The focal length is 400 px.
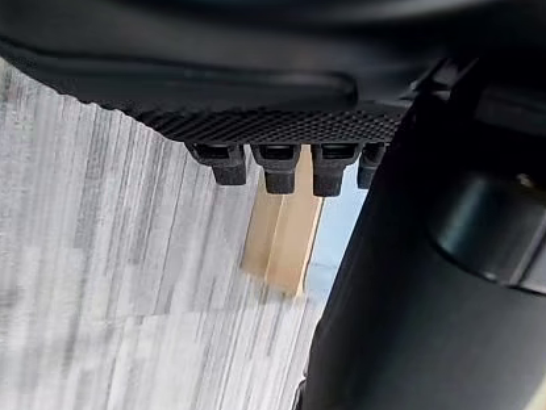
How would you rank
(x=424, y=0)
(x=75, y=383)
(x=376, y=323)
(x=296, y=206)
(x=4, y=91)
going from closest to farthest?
1. (x=424, y=0)
2. (x=376, y=323)
3. (x=4, y=91)
4. (x=75, y=383)
5. (x=296, y=206)

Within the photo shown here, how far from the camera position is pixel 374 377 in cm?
7.0

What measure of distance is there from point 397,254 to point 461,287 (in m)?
0.011

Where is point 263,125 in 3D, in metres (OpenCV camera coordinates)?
(-0.002, -0.020, 0.101)

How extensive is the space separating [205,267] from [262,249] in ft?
0.521

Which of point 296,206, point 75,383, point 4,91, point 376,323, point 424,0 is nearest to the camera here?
point 424,0

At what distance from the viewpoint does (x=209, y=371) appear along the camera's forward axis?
93.1 cm

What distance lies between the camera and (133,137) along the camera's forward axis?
66.4 centimetres

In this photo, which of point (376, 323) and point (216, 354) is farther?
point (216, 354)

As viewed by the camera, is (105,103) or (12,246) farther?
(12,246)

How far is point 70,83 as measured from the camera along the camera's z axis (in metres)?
0.071

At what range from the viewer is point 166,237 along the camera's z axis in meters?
0.753

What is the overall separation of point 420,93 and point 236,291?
2.919ft

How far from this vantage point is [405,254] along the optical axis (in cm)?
6.1

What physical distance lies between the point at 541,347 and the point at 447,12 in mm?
57

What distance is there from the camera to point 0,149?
0.564 meters

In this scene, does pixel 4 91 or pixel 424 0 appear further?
pixel 4 91

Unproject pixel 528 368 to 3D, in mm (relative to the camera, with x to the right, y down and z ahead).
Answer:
(46, 29, 67)

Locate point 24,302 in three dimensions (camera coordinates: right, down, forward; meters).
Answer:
(-0.367, 0.147, 0.627)

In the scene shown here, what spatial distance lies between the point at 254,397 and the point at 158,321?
442mm

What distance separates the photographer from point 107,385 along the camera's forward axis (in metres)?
0.757

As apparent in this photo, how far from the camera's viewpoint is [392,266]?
6.3 cm
